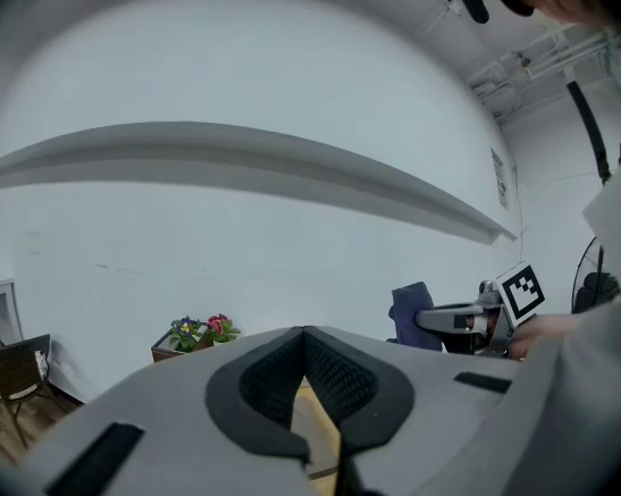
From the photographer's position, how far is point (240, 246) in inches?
22.69

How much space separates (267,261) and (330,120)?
540 mm

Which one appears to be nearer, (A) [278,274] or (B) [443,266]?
(A) [278,274]

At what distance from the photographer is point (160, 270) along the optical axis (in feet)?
1.602

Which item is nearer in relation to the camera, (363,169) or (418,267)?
(363,169)

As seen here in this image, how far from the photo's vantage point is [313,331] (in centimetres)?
10.1

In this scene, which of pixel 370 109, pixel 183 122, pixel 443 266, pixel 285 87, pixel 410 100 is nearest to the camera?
pixel 183 122

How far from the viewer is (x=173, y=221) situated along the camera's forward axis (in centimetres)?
49.8

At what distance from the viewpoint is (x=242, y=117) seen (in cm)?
40.9

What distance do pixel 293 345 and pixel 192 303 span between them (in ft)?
2.021

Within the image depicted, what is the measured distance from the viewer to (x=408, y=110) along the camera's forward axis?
618mm

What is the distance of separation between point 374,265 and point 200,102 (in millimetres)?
897

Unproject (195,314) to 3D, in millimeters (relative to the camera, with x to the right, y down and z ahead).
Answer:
(-416, 248, 531)

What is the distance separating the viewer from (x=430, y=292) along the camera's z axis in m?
0.899

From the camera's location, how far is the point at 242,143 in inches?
19.69

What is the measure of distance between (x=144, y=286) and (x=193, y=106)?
640 millimetres

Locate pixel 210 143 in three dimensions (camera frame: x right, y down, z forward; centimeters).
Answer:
(-34.5, -36.5, 48.6)

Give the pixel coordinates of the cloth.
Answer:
[412,313]
